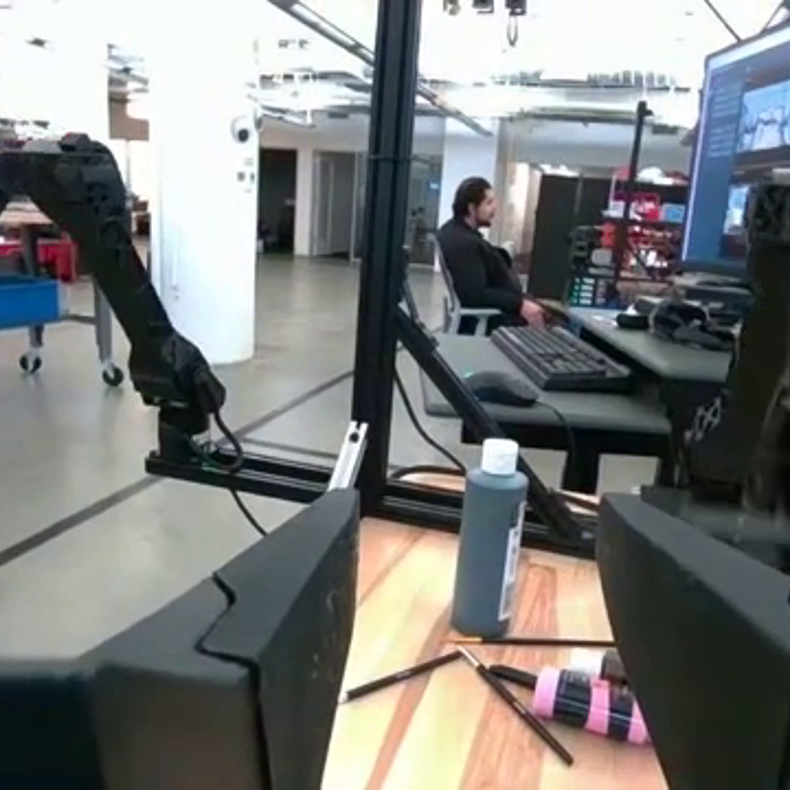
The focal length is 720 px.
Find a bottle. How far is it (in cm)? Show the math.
Location: (492, 503)
Opposite edges: (480, 635), (500, 440)
Size in pixels = √((500 − 480)² + (635 − 440)²) = 196 px
Real size ≈ 16.1 cm
Depth = focal length × real size ÷ size in pixels = 720 × 16.1 ÷ 196 = 59.1 cm
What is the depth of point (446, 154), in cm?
504.6
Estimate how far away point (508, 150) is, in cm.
502.0
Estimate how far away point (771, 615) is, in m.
0.068
